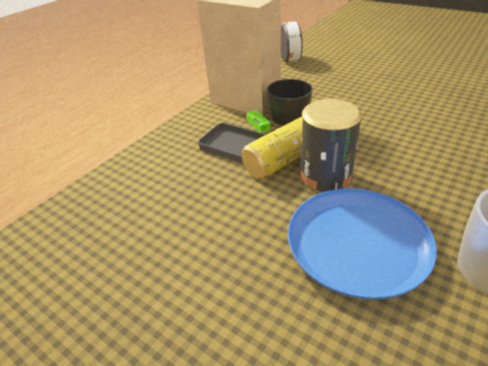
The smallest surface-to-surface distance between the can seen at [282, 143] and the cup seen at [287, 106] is 31 millimetres.
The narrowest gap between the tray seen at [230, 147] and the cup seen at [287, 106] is 51 millimetres.
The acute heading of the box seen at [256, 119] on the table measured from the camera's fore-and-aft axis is 23°.
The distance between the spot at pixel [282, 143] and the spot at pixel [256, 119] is 131 millimetres.
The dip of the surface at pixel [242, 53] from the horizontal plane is 90°.
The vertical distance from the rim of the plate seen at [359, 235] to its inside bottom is 15 millimetres.
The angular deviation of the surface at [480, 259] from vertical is 4°.
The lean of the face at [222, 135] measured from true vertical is 89°.
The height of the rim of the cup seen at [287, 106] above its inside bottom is 54 millimetres.
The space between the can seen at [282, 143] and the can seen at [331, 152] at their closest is 9 millimetres.
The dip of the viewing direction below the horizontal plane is 40°.
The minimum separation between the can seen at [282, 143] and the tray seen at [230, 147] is 9 millimetres.
